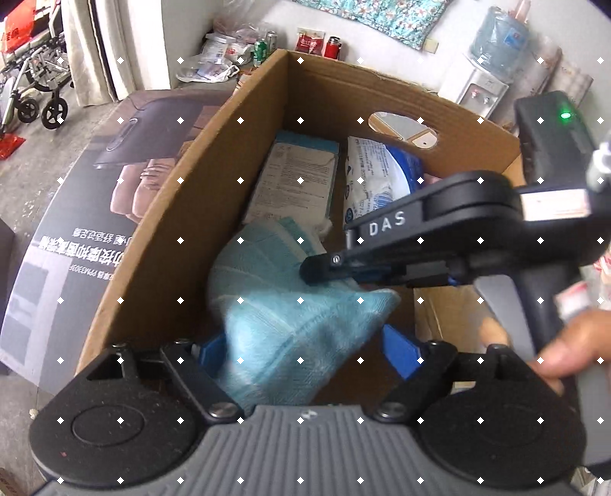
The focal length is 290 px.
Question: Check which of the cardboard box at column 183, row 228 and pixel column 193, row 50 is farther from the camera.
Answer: pixel column 193, row 50

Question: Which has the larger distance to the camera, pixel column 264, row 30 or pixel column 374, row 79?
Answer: pixel column 264, row 30

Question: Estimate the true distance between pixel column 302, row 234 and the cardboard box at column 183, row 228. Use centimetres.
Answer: 9.4

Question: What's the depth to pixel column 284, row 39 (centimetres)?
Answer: 123.2

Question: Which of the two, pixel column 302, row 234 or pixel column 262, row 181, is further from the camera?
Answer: pixel column 262, row 181

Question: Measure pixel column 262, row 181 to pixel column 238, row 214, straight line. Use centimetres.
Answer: 4.2

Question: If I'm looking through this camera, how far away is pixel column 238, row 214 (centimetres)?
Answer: 23.1

